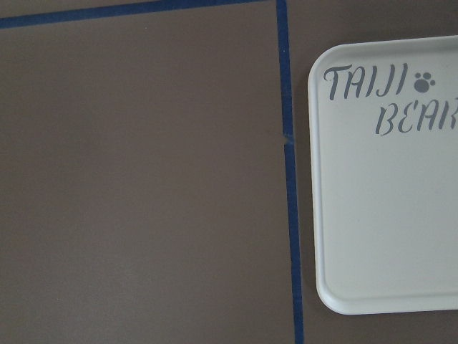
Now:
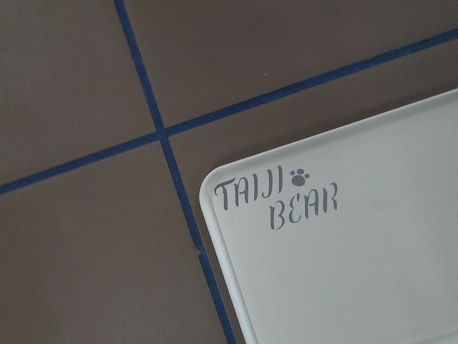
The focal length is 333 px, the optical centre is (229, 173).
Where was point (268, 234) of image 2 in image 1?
[370, 139]
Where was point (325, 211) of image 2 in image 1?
[440, 128]
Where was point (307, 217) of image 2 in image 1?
[418, 129]
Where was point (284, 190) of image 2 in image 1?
[402, 93]
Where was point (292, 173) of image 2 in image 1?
[417, 75]
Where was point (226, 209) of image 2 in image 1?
[331, 99]
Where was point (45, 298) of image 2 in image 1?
[99, 154]
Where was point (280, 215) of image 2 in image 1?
[390, 120]
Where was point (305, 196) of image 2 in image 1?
[424, 106]
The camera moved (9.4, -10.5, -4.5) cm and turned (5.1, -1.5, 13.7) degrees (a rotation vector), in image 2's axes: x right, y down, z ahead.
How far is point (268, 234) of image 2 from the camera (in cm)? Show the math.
Same point in image 1: (370, 139)
Lens distortion: small
Corrected for the turn = (370, 139) rotated by (-5.1, 1.5, -13.7) degrees = (370, 135)
Shift in x = 370 - 268 = 102 px
Pixels from centre = 370 - 229 = 141 px
Depth = (focal length × move right - pixels from centre × move ahead) / shift = (333 × 9.4 - 141 × (-4.5)) / 102 = (3130.2 - (-634.5)) / 102 = 3764.7 / 102 = 36.9 cm
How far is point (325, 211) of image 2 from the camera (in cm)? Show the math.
Same point in image 1: (440, 128)
Lens distortion: small
Corrected for the turn = (440, 128) rotated by (-5.1, 1.5, -13.7) degrees = (436, 107)
Shift in x = 436 - 325 = 111 px
Pixels from centre = 436 - 229 = 207 px
Depth = (focal length × move right - pixels from centre × move ahead) / shift = (333 × 9.4 - 207 × (-4.5)) / 111 = (3130.2 - (-931.5)) / 111 = 4061.7 / 111 = 36.6 cm
